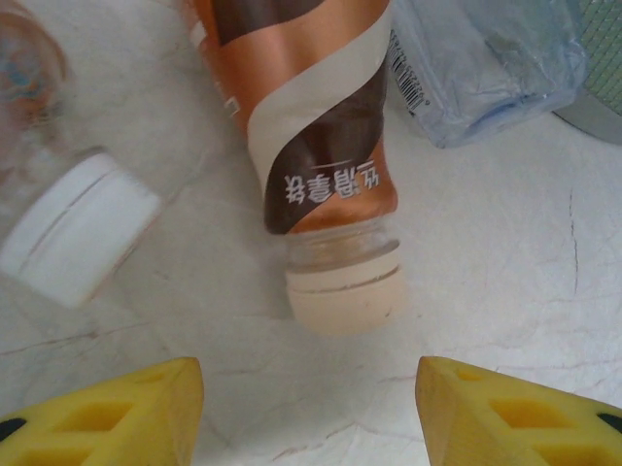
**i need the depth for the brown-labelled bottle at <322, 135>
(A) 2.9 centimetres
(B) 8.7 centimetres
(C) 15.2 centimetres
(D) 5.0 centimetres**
B

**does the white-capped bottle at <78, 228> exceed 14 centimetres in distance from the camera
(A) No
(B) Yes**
A

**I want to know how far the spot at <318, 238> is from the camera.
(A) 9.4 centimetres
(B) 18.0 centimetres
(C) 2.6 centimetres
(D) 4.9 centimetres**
A

